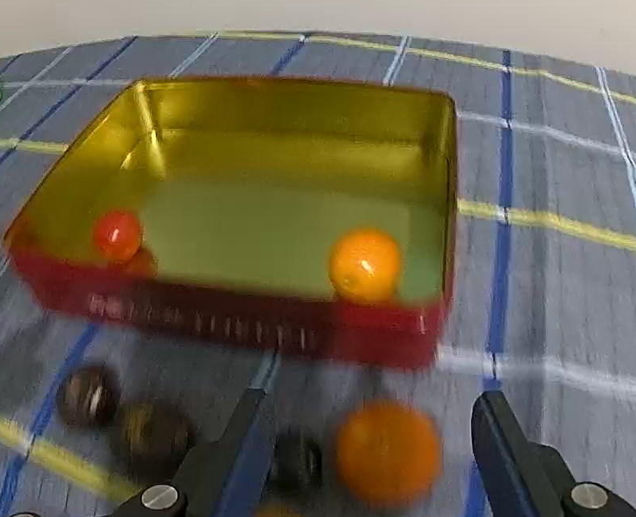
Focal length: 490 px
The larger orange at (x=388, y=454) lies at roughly 17 centimeters from the camera.
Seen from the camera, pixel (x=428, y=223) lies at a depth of 29 centimeters.
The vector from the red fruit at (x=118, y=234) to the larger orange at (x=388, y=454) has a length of 19 centimeters.
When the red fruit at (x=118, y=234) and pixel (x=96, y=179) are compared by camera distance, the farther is pixel (x=96, y=179).
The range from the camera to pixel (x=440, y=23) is 56 centimeters.
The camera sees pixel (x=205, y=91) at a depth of 33 centimeters.
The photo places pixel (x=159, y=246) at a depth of 28 centimeters.
